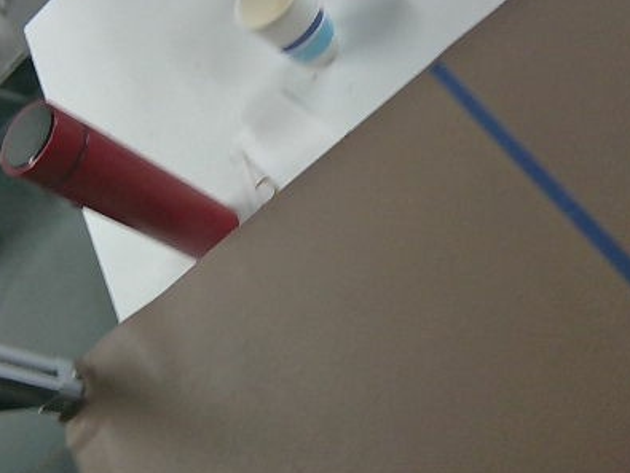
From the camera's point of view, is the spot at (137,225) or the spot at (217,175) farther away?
the spot at (217,175)

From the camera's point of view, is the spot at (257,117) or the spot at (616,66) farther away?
the spot at (257,117)

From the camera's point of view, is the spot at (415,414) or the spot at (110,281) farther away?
the spot at (110,281)

